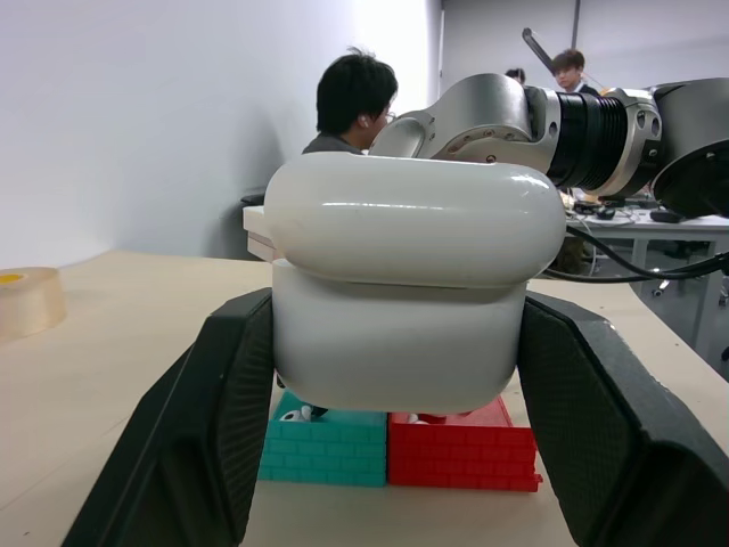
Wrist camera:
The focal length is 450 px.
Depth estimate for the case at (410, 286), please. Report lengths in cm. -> 8.5cm
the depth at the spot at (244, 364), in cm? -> 7.3cm
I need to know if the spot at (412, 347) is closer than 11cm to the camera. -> yes
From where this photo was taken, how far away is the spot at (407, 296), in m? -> 0.085m
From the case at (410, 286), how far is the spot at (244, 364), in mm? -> 33mm
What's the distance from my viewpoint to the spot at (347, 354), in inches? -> 3.4in
